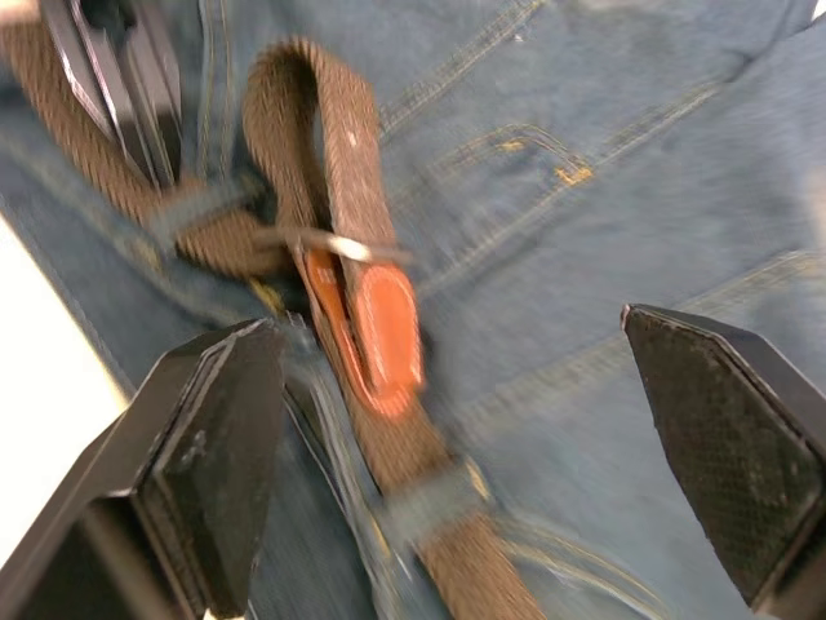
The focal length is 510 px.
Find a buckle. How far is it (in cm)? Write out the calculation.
Position in the image: (112, 44)
Edge pixels: (82, 102), (177, 65)
Apparent size = √((177 − 82)² + (102 − 65)²) = 102 px
True size ≈ 3.5 cm
Distance from the camera = focal length × true size ÷ apparent size = 510 × 3.5 ÷ 102 = 17.5 cm
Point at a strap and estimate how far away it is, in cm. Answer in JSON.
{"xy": [288, 80], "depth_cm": 16.9}
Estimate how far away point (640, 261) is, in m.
0.24
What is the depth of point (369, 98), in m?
0.17
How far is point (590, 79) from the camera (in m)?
0.28
